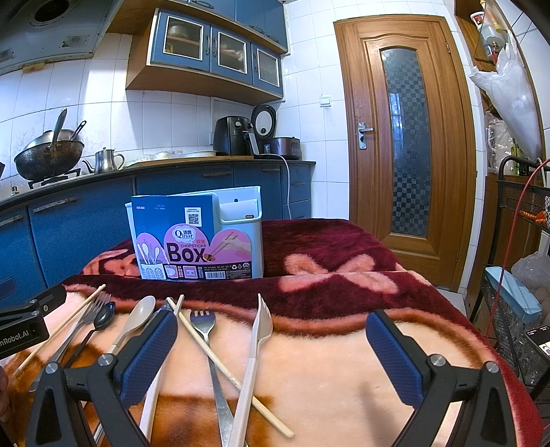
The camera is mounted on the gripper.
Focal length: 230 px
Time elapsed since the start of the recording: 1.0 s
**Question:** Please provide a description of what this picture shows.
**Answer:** The picture shows a kitchen with blue cabinets and a wooden door, and in the foreground are assorted utensils and a blue and purple box on a patterned plush blanket, with black gripper parts at the edges.

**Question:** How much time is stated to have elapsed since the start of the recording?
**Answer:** 1.0 s

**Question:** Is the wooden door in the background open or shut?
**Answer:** The wooden door is shut.

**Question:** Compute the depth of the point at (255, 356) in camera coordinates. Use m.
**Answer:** 0.144m from the camera.

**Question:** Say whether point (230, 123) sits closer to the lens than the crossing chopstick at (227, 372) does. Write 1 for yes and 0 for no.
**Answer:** 0

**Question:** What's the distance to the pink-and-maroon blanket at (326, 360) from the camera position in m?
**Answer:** About 0.141m from the camera.

